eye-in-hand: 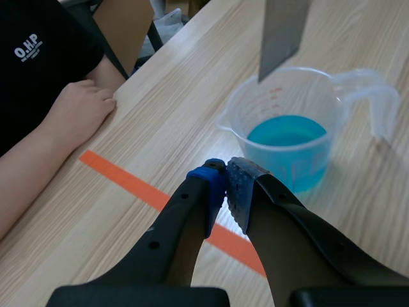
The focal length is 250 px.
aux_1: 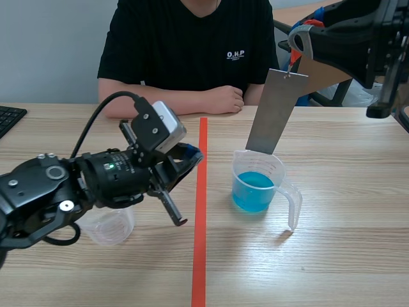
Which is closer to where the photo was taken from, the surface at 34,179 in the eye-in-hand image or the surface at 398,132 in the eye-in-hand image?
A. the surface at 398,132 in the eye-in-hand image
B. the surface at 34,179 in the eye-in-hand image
A. the surface at 398,132 in the eye-in-hand image

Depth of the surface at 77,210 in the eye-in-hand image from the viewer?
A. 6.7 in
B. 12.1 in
B. 12.1 in

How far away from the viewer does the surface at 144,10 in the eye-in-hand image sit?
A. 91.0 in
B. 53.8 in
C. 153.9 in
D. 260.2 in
B. 53.8 in

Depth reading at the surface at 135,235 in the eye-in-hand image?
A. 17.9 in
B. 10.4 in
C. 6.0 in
B. 10.4 in

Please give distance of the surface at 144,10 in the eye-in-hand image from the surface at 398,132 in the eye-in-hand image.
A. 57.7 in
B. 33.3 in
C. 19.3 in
A. 57.7 in

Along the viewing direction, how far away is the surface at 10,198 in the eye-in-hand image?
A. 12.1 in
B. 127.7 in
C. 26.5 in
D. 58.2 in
A. 12.1 in

